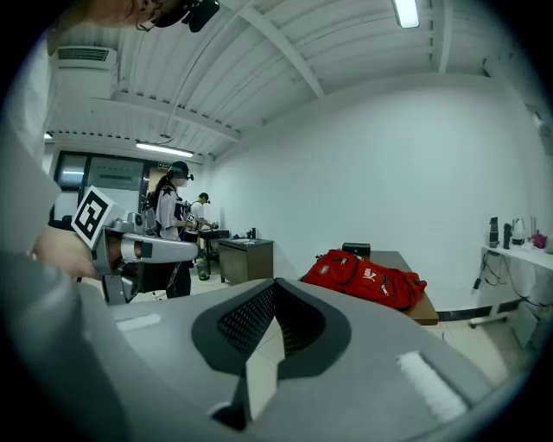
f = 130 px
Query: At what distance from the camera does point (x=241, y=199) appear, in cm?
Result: 238.7cm
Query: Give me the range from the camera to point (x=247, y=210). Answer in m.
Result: 2.264m
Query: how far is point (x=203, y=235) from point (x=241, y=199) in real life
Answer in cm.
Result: 101.5cm
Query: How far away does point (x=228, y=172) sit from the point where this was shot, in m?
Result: 2.742m
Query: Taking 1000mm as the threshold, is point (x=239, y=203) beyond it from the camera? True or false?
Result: True
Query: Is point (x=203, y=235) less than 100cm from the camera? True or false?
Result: False
